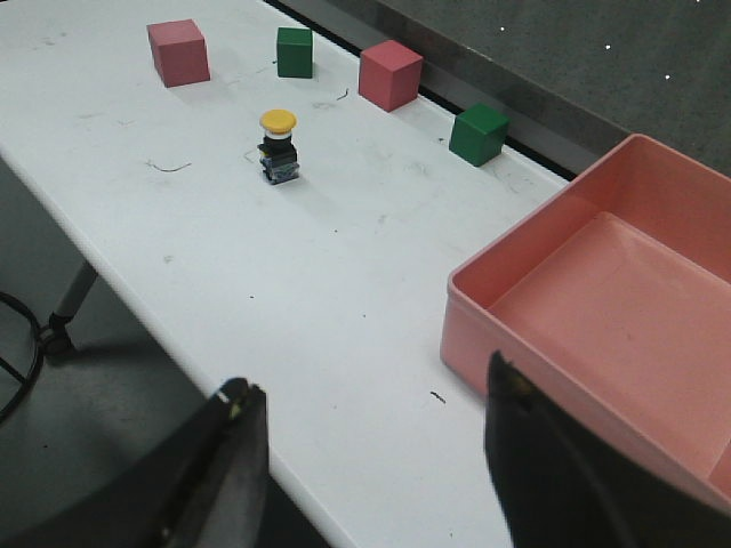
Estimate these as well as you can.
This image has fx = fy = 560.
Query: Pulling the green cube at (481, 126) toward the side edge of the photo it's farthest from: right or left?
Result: left
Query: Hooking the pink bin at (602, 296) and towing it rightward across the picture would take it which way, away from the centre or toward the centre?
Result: away from the centre
